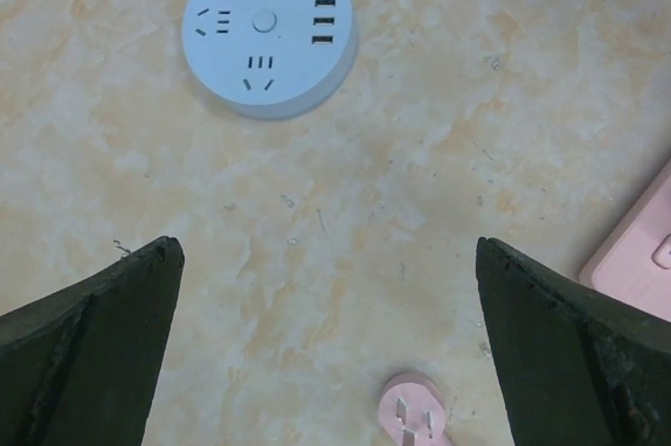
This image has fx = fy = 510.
- depth reading for the pink power strip at <655, 263> (m): 0.253
- lateral gap to the pink power strip at <655, 263> (m; count right as positive): +0.165
